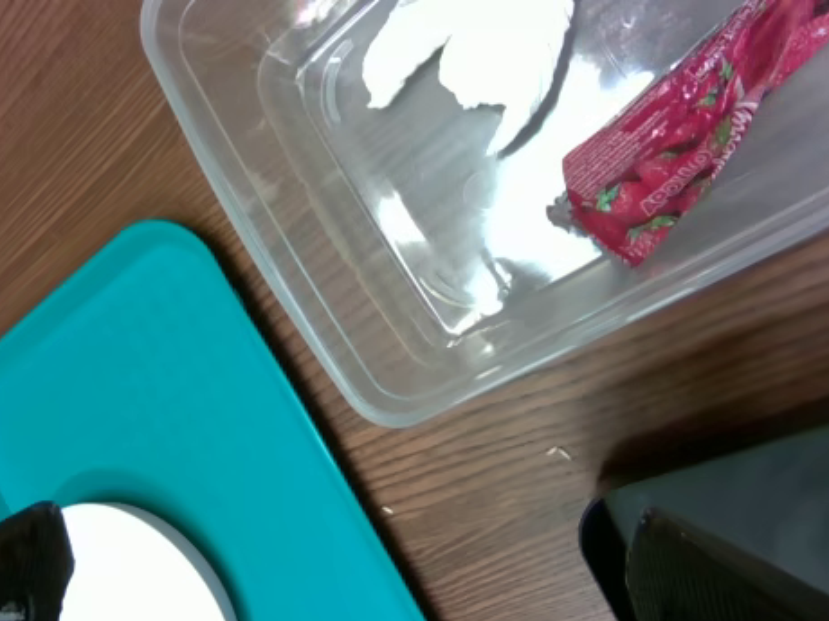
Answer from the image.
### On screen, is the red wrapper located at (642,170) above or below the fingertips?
The red wrapper located at (642,170) appears above the fingertips in the 2D image.

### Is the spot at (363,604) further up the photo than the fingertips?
No.

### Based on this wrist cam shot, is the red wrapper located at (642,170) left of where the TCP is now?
no

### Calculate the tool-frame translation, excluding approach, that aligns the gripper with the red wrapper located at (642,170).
Go 10.9 centimetres right and 3.3 centimetres up.

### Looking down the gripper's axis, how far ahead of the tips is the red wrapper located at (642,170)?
14.9 centimetres in the pointing direction.

